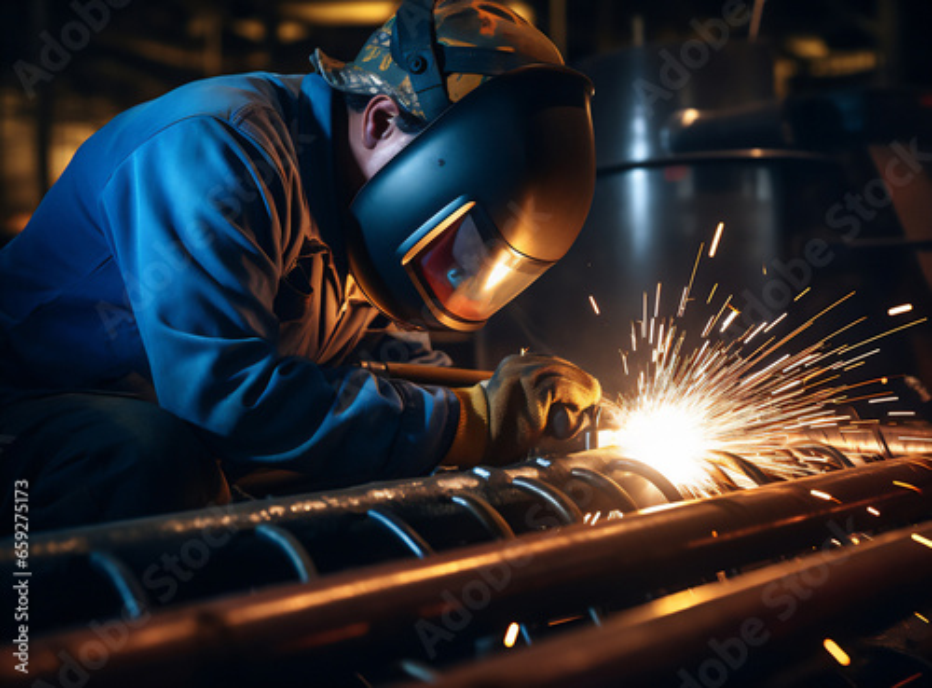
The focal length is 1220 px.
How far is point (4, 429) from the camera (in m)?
1.186
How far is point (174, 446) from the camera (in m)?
1.127
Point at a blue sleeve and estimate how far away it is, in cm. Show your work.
Position in the image: (228, 316)
Endpoints: (135, 151), (366, 480)
Span in the image = sqrt((366 - 135)^2 + (480 - 151)^2) = 402 px
Physical span: about 37.7 cm
Depth = focal length * physical span / span in the image = 1220 * 37.7 / 402 = 114.4 cm
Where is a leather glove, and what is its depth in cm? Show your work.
Position in the image: (520, 409)
Endpoints: (442, 461), (589, 375)
Span in the image = sqrt((589 - 442)^2 + (461 - 375)^2) = 170 px
Physical span: about 17.5 cm
Depth = focal length * physical span / span in the image = 1220 * 17.5 / 170 = 125.6 cm
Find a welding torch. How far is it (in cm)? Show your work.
Position in the image: (472, 379)
Endpoints: (362, 362), (595, 427)
Span in the image = sqrt((595 - 362)^2 + (427 - 362)^2) = 242 px
Physical span: about 29.2 cm
Depth = focal length * physical span / span in the image = 1220 * 29.2 / 242 = 147.2 cm
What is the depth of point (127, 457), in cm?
111.5
